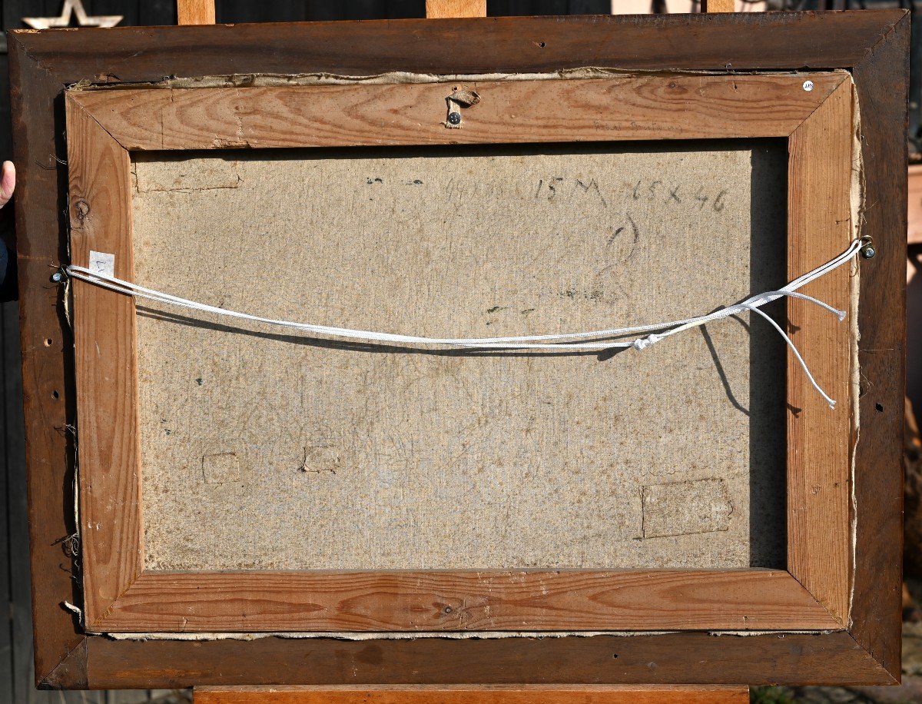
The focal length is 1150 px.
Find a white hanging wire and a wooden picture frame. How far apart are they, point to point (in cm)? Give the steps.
White hanging wire: at (519, 339), depth ≈ 94.4 cm
Wooden picture frame: at (715, 599), depth ≈ 95.0 cm
Offset in the image plane ≈ 27.0 cm
Depth offset = 95.0 − 94.4 = 0.6 cm
Distance = √(offset in the image plane² + depth offset²) = √(27.0² + 0.6²) = 27.0 cm
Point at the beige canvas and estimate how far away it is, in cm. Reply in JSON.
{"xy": [461, 413], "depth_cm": 95.7}
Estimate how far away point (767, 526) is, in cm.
95.6
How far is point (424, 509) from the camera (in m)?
0.961
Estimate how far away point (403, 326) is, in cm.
95.3
